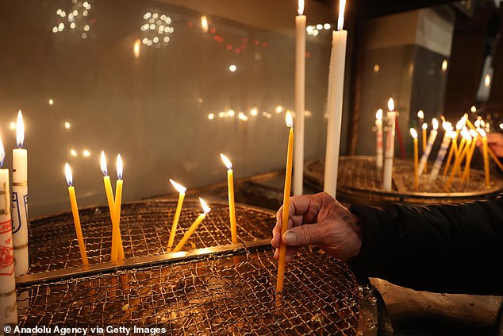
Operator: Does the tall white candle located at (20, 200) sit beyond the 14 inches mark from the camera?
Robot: yes
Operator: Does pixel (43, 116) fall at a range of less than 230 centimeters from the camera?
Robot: yes
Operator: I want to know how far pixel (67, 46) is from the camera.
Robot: 101.9 centimeters
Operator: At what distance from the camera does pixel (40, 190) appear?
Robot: 103.5 centimeters
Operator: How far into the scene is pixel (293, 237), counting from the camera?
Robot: 64.8 centimeters
